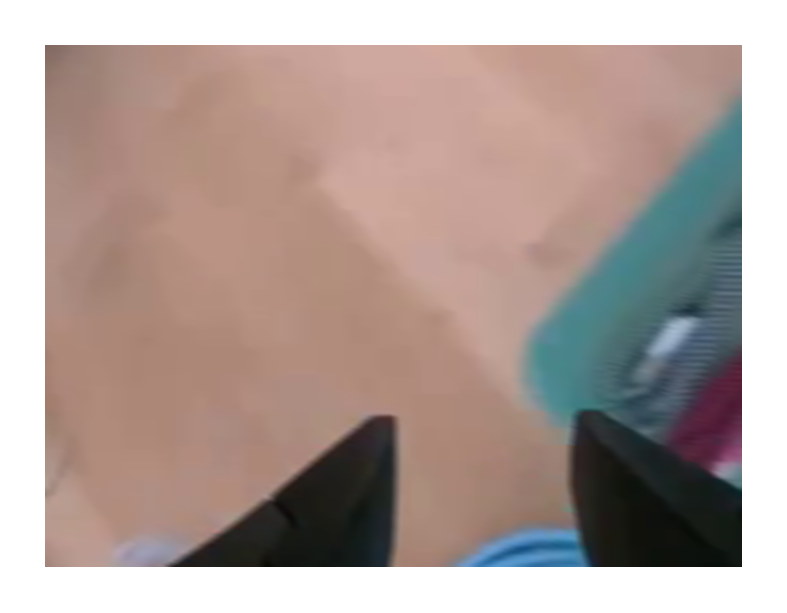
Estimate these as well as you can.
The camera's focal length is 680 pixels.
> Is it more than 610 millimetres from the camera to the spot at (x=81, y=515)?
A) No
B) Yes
A
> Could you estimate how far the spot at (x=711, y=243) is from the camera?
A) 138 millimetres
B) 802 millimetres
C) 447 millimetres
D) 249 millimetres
D
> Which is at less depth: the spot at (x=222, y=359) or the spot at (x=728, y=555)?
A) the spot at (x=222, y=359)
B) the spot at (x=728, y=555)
B
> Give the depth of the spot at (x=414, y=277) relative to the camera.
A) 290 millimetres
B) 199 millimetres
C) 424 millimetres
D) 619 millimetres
A
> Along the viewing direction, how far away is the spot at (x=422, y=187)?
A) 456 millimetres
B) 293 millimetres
B
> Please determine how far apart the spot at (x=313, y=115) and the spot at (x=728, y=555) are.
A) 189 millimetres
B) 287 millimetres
B
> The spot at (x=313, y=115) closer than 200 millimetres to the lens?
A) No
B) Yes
A
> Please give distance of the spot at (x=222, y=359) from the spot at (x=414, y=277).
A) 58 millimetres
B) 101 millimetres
B
